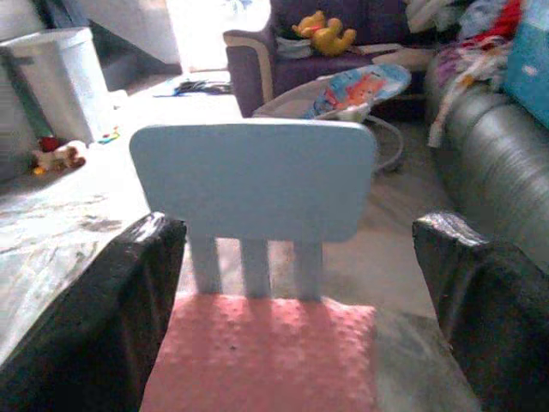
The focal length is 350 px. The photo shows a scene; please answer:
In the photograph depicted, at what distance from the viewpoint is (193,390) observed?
46.2 cm

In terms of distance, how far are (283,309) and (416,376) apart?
474 mm

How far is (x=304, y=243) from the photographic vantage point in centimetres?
54.5

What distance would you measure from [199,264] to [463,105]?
917mm

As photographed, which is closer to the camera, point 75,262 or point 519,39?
point 519,39

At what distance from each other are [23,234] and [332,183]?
135.1 centimetres

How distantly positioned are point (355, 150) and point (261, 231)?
18.7 cm

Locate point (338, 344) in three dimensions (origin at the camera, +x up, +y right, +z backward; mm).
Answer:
(-201, 88, -500)

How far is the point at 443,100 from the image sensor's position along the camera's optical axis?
1.149 meters

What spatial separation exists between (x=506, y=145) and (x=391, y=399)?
643 millimetres

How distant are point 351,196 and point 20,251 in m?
1.295

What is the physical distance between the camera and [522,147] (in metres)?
0.784

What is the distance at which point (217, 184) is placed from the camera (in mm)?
519

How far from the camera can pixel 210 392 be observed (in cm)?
45.8

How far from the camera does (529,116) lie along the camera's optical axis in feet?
2.777

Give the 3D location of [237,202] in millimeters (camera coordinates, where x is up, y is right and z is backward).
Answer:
(0, -59, -526)

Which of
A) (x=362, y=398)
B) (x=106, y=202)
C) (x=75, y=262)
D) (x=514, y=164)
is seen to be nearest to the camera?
(x=362, y=398)

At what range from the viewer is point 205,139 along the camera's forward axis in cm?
49.5

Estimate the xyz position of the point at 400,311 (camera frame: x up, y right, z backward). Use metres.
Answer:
(-0.292, 0.334, -0.950)

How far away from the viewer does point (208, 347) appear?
50.5 cm

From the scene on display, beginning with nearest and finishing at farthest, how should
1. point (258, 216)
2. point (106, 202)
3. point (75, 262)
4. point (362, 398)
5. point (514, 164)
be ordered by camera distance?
point (362, 398) < point (258, 216) < point (514, 164) < point (75, 262) < point (106, 202)

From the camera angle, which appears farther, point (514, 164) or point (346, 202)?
point (514, 164)

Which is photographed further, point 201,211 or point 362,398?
point 201,211
